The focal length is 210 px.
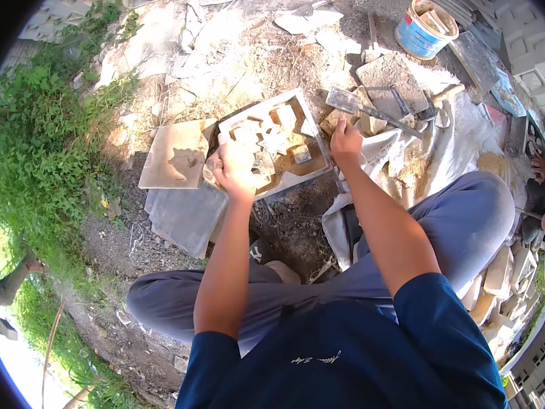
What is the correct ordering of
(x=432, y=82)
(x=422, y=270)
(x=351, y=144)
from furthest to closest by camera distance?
(x=432, y=82)
(x=351, y=144)
(x=422, y=270)

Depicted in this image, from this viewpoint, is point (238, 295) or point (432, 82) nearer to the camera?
point (238, 295)

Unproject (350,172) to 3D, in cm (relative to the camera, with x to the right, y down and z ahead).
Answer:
(15.6, -6.7, 40.2)

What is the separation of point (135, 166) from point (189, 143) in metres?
0.332

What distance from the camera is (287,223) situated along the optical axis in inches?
26.53

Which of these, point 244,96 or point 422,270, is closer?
point 422,270

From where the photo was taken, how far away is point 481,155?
0.476m

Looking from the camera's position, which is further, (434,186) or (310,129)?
(434,186)

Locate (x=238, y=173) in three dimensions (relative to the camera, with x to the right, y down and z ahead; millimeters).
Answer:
(-53, -48, 323)

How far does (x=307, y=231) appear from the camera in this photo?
2.169 ft

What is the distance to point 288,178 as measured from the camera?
51.0 cm

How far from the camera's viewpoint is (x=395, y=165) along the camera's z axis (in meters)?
0.555

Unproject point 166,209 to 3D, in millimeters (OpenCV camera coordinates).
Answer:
(-364, 14, 653)

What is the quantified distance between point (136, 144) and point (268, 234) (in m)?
0.653

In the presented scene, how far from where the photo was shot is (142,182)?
0.593m

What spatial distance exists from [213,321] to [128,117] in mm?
877

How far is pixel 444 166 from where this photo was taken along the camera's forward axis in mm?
515

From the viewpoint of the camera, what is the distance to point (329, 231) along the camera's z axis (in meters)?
0.624

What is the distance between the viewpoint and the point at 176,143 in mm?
631

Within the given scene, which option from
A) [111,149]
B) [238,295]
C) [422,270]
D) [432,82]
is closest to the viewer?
[422,270]

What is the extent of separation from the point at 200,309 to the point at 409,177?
2.224 ft

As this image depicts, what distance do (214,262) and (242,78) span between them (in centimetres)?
59.3

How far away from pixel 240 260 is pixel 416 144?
0.633m
